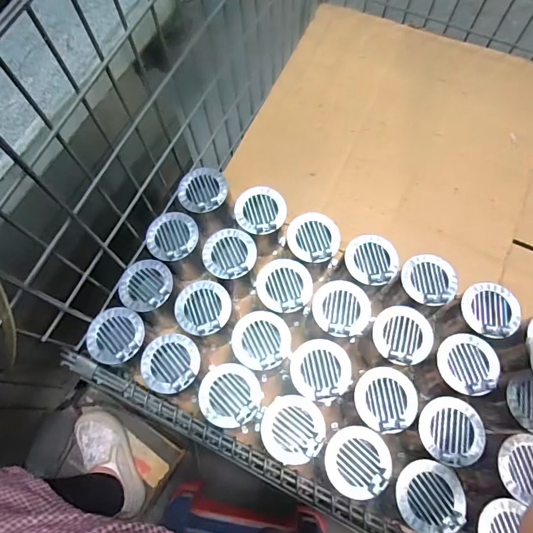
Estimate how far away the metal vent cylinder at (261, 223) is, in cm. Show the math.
Edge pixels: (260, 186), (260, 255)
Actual size ~ 12.5 cm
Size in pixels = 255 - 186 = 69 px
Focal length ~ 400 px
Depth = focal length * actual size / size in pixels = 400 * 12.5 / 69 = 72.5 cm
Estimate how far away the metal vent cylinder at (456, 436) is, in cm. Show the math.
Edge pixels: (452, 396), (452, 466)
Actual size ~ 9.6 cm
Size in pixels = 466 - 396 = 70 px
Depth = focal length * actual size / size in pixels = 400 * 9.6 / 70 = 54.9 cm
